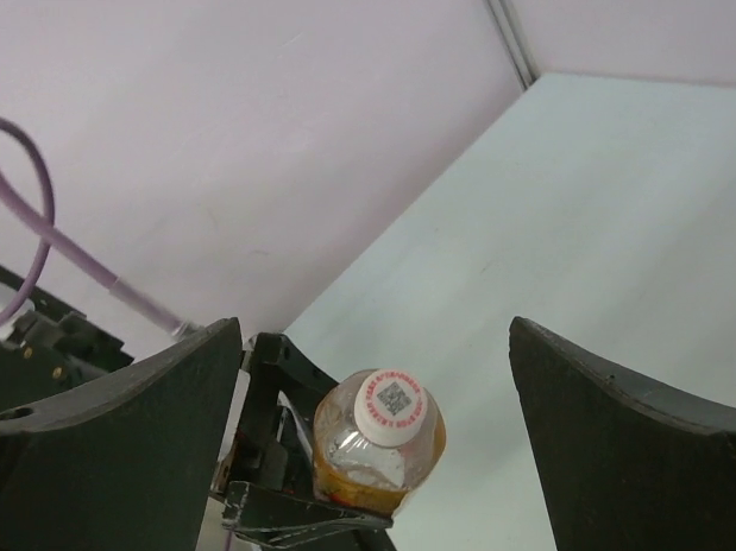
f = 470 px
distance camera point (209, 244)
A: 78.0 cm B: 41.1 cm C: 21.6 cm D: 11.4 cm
A: 78.0 cm

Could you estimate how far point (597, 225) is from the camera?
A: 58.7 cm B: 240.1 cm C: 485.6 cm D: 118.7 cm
A: 58.7 cm

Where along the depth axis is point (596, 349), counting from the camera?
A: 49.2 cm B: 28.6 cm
A: 49.2 cm

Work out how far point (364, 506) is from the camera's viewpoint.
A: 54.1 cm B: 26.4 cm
B: 26.4 cm

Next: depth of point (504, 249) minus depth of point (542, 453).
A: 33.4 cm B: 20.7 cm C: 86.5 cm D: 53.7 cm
D: 53.7 cm

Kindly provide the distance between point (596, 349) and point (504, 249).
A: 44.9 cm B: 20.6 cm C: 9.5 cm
B: 20.6 cm

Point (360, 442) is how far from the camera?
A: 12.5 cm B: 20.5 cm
B: 20.5 cm

